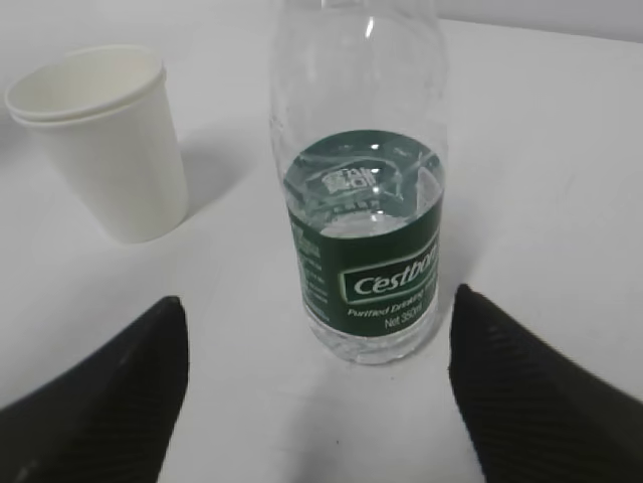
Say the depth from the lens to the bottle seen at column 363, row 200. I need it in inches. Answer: 5.7 inches
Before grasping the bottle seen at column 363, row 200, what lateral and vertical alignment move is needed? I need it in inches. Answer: 0.5 inches right, then 0.8 inches up
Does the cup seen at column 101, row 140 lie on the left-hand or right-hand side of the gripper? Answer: Left
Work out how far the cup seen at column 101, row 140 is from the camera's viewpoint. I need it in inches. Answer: 8.9 inches
